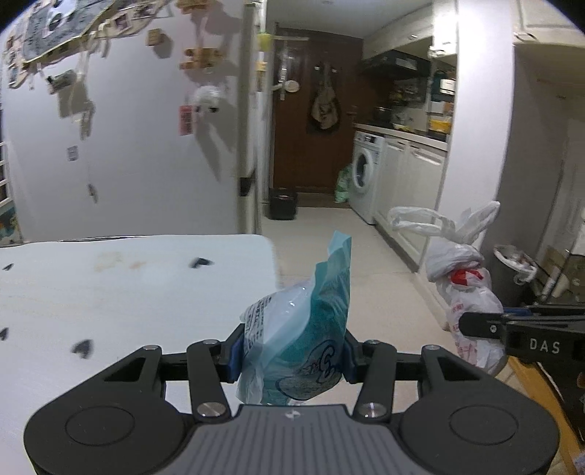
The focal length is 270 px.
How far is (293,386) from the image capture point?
0.109 metres

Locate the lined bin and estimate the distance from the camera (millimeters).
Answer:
(512, 270), 910 millimeters

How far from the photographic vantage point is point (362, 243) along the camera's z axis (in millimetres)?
2138

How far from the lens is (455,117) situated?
3.614ft

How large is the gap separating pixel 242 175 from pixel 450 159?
3.640 feet

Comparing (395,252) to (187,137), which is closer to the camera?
(187,137)

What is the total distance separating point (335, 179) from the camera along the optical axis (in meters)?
2.995

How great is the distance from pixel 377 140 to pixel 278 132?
3.567 feet

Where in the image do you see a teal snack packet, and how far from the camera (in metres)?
[303,335], 0.103 metres

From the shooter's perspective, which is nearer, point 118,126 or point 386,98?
point 118,126

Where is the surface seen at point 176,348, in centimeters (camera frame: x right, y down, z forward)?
(-10.6, 7.5, 22.8)

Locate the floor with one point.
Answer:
(326,236)

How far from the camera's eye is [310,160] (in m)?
2.845

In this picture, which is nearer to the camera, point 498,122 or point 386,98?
point 498,122

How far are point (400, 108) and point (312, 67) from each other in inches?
41.08

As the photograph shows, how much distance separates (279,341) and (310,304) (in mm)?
19

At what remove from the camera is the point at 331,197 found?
9.975ft

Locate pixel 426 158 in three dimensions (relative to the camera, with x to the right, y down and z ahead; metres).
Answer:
(0.841, -0.680, 1.461)

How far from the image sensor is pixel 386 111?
2278 mm

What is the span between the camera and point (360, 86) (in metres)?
2.466
